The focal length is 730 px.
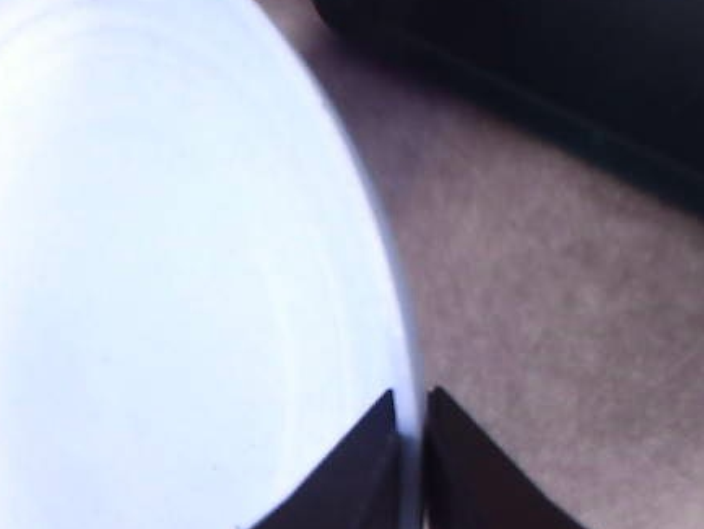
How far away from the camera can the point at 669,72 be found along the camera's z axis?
21.9 centimetres

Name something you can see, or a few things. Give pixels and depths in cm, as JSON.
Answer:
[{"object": "light-blue plate", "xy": [106, 285], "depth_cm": 17.5}]

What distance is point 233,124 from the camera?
5.71 inches

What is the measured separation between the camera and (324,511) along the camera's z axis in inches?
3.28

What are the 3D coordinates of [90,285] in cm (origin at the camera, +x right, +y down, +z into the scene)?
(-6.1, 0.5, 17.8)

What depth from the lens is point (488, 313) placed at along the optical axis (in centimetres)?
24.6

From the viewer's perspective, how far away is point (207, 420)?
0.159m

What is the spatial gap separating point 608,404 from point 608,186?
2.71 inches

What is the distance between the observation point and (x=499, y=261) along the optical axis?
0.245 metres

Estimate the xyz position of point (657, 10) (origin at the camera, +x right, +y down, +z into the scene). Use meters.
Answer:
(0.096, -0.080, 0.222)

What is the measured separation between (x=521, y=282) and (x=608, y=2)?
0.095m

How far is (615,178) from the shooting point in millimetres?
228

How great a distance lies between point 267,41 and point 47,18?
7.2 centimetres

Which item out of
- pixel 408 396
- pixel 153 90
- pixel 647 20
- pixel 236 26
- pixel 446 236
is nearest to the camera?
pixel 408 396

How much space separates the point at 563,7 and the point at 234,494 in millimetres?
181

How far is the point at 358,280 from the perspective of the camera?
0.442 feet

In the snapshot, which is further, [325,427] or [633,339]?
[633,339]

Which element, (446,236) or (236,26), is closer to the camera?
(236,26)
